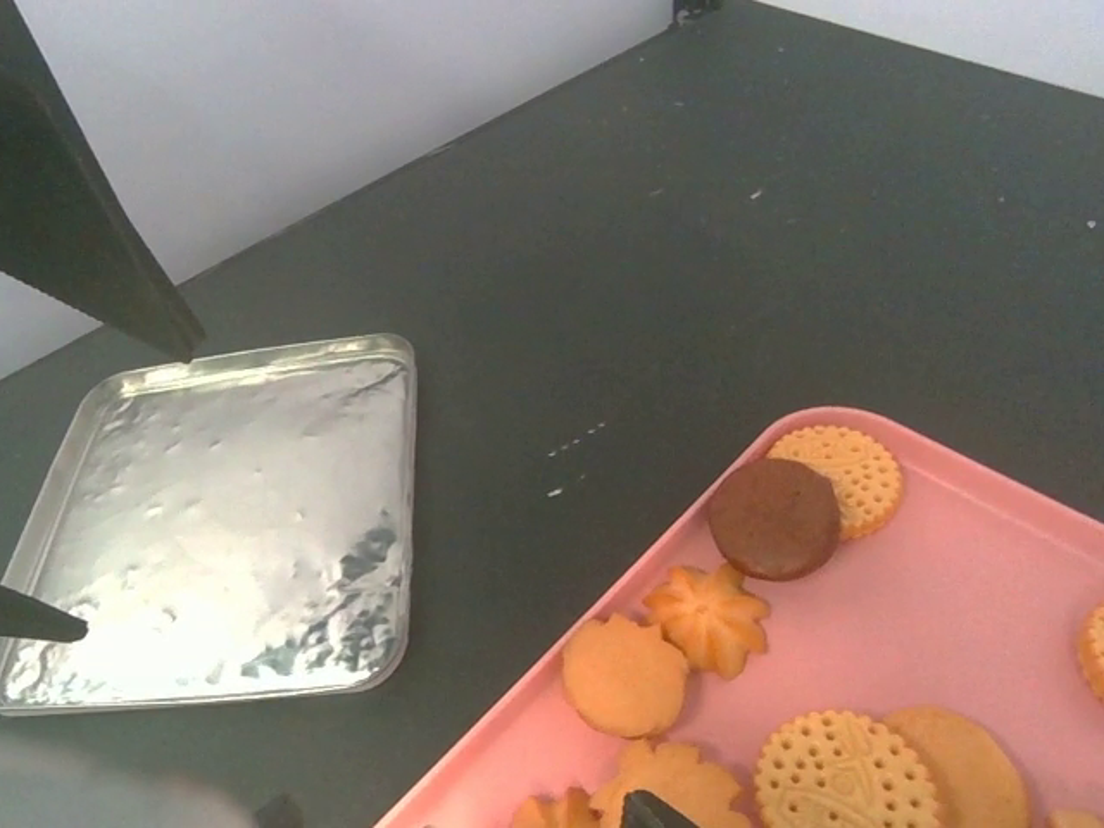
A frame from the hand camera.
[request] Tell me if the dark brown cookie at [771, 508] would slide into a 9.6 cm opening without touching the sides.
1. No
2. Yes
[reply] 2
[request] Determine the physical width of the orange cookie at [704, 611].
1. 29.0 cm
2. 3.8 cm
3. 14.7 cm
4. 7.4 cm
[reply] 2
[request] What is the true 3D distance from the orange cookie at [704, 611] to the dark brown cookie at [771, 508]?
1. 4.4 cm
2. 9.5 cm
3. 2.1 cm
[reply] 1
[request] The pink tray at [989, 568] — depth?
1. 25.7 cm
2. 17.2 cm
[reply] 1
